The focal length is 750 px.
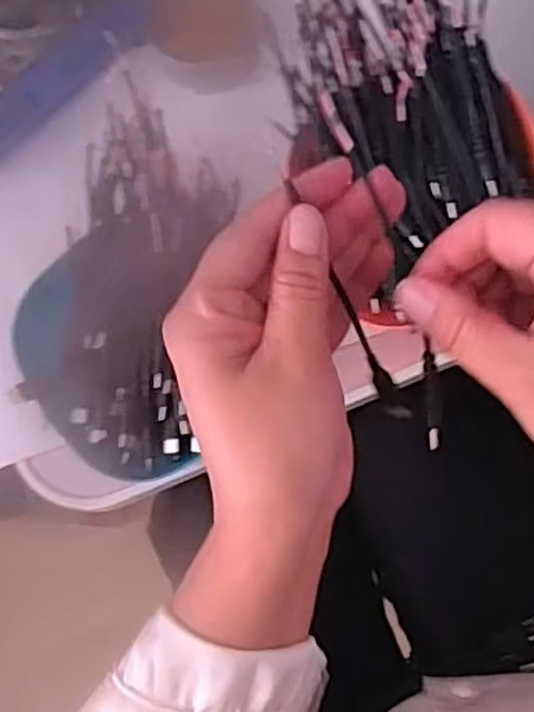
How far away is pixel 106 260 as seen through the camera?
0.433m

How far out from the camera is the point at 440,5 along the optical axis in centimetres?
41.8

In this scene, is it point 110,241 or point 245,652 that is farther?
point 110,241

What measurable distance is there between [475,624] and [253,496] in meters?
0.230

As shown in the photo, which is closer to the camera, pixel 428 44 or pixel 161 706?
pixel 161 706

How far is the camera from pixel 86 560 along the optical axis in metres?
0.903

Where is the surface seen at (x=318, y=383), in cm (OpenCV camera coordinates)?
(1.9, 1.1, 26.8)

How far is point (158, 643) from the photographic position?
29.1 cm

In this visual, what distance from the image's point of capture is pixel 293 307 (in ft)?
0.896

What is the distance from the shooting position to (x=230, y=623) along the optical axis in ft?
0.872

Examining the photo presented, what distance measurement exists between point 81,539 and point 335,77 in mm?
640

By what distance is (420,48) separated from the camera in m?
0.422

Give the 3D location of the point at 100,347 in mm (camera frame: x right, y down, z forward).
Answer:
(-88, -1, 424)

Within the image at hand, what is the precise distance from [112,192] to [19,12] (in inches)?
4.67

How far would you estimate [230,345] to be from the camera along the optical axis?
0.876 ft

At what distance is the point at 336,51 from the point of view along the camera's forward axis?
16.89 inches

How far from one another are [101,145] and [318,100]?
0.387 ft

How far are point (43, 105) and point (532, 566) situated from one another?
391 mm

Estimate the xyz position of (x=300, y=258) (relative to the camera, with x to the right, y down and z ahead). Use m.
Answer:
(0.013, -0.033, 0.278)

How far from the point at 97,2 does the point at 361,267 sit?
10.02 inches
